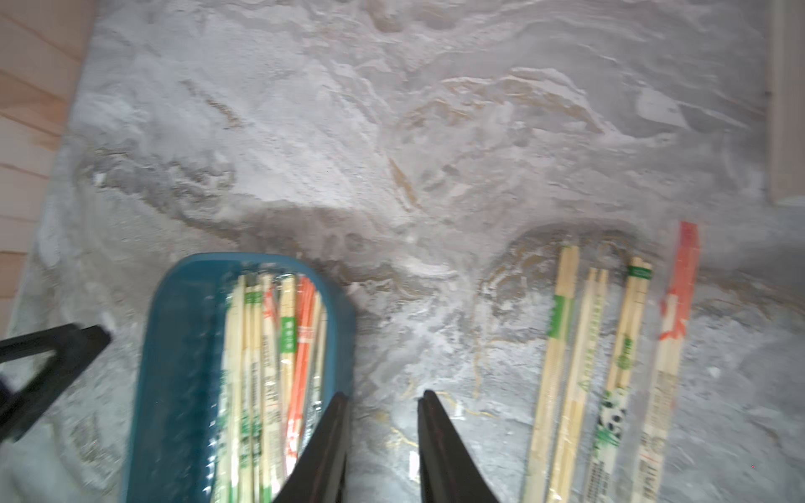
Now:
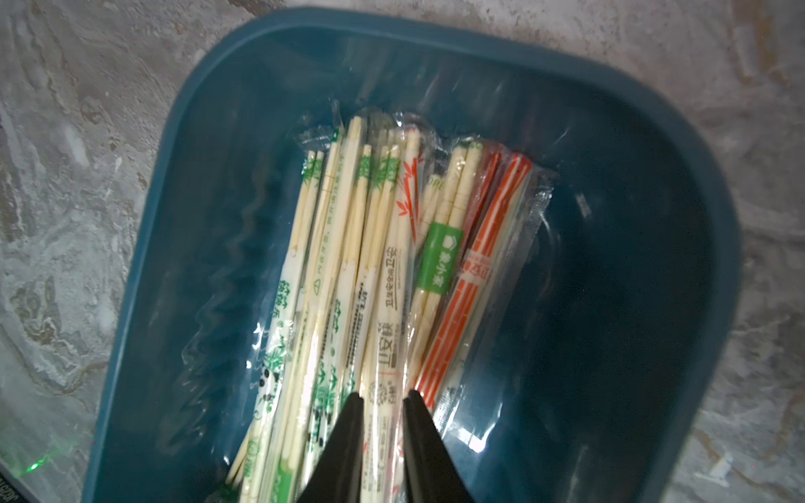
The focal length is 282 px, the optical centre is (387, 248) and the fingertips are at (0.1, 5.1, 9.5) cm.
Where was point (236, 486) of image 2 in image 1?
out of view
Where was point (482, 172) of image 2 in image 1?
[298, 286]
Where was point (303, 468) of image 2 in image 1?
[242, 481]
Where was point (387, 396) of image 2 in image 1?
[275, 418]
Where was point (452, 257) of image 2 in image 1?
[293, 332]
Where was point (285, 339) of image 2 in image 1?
[226, 403]
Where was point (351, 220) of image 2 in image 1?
[245, 326]
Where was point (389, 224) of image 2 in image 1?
[261, 324]
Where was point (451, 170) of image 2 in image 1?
[284, 289]
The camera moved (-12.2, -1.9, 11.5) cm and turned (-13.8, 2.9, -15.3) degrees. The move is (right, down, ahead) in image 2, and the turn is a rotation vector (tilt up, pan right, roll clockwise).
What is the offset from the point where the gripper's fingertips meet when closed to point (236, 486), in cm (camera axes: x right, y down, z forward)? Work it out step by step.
In image 1: out of view, so can't triangulate
Depth ≈ 15.8 cm
Right of the camera ≈ -8.4 cm
Down from the camera ≈ 12.5 cm
From the fingertips = (right, down, depth) - fingertips = (-8.4, 12.5, 15.8) - (0.1, 5.1, 9.5) = (-8.5, 7.4, 6.3) cm
Between the fingers? no
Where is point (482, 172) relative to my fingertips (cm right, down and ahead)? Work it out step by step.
In image 1: (298, 286)
Lens distortion: small
With the camera's turn undone = (298, 286) rotated by (13.8, -2.9, 15.3) degrees = (284, 191)
Disparity in x = 284 - 482 = -198 px
Pixels from centre = 284 - 387 = -103 px
Depth = (focal length · move right - pixels from centre · move ahead) / disparity = (282 · (-12.2) - (-103) · 11.5) / (-198) = (-3440.4 - (-1184.5)) / (-198) = -2255.9 / (-198) = 11.4 cm
Right of the camera ≈ 3.9 cm
Down from the camera ≈ -2.9 cm
From the fingertips = (right, down, depth) - fingertips = (3.9, -2.9, 11.4) - (0.1, 5.1, 9.5) = (3.8, -8.0, 1.9) cm
Between the fingers? no
